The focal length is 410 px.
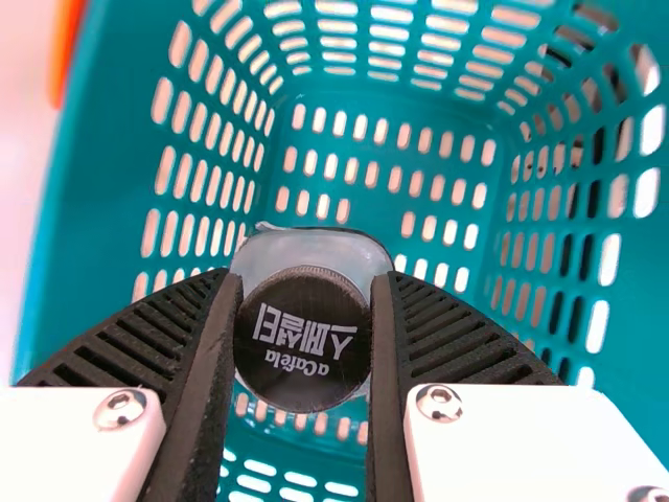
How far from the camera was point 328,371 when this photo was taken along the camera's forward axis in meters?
0.111

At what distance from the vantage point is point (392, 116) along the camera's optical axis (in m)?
0.347

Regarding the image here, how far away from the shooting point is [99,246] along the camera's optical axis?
17.7 centimetres

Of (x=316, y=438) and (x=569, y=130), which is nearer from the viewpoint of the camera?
(x=569, y=130)

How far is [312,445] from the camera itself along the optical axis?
1.168 feet

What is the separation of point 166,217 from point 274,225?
137 millimetres

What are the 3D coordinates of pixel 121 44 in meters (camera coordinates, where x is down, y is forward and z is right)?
(-0.082, 0.166, -0.088)

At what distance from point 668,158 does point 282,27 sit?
0.742 ft

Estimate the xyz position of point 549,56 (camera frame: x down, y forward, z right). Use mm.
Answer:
(-112, 242, 129)

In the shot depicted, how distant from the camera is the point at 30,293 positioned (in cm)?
15.1

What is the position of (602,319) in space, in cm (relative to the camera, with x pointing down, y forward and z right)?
(3.7, 19.8, 13.1)

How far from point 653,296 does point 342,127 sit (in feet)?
0.828

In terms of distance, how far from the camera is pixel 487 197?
13.54 inches

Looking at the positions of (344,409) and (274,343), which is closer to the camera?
(274,343)

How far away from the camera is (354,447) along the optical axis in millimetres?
354

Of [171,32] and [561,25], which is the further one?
[561,25]

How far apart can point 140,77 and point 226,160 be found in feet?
0.328

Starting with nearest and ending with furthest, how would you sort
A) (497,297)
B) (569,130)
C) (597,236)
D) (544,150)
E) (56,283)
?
(56,283)
(597,236)
(569,130)
(544,150)
(497,297)

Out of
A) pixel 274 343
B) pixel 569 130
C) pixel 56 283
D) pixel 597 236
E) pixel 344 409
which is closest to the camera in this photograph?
pixel 274 343

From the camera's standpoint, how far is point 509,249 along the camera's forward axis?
0.306 m

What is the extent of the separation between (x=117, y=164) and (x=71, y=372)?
0.125 metres

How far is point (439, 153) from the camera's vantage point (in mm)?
346

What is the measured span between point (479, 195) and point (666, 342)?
199mm
